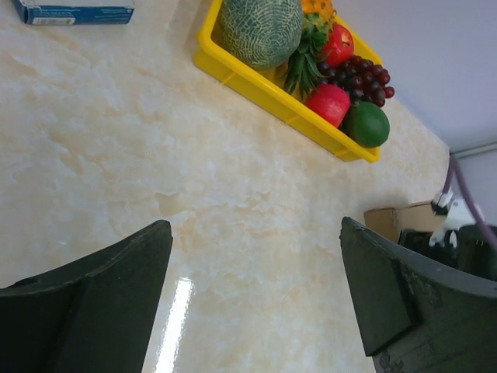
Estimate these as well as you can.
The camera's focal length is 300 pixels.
**In the camera's image, would moving the melon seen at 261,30 straight to the left head it toward the green fruit seen at 366,124?**
No.

**If you kept only the pixel columns with index below width / 2, would the part of the box seen at 121,12 still be visible?**
Yes.

**If you cropped inward from the right edge of this photo, which would be cut off first, the green fruit seen at 366,124 or the melon?**
The green fruit.

**If this image were a map with north pointing down, which of the green fruit seen at 366,124 or the melon would lie further north?**
The green fruit.

